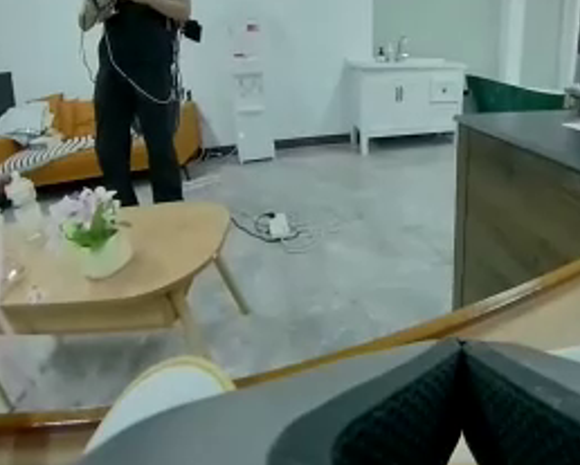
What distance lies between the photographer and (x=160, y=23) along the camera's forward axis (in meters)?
1.438

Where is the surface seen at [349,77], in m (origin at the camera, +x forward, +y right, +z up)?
(2.866, 0.450, 1.375)

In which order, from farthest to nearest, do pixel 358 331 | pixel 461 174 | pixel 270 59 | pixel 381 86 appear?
pixel 270 59, pixel 381 86, pixel 358 331, pixel 461 174

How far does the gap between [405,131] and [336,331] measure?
2.117m

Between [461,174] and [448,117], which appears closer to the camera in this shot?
[461,174]

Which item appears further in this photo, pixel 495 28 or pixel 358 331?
pixel 495 28

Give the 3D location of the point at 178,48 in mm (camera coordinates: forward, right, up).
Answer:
(1594, -583, 829)

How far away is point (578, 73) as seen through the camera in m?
2.847

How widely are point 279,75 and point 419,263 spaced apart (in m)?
2.229

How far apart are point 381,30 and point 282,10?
0.918 m

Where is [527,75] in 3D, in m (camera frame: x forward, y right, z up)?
(2.936, 2.562, 1.820)

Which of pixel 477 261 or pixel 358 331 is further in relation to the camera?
pixel 358 331

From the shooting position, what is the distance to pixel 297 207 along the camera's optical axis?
2099 mm

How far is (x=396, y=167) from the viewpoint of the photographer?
247.8 centimetres

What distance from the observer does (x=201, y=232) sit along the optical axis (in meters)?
0.992

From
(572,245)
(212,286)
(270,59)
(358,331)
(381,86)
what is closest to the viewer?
(572,245)

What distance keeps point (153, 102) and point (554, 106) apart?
3.330 meters

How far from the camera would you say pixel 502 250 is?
567 millimetres

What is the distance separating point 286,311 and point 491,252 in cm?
87.6

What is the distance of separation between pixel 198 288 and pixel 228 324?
284mm

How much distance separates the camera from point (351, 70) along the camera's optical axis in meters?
2.758

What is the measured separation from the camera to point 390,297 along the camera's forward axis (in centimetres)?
127.9

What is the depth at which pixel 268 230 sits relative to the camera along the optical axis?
6.141 feet
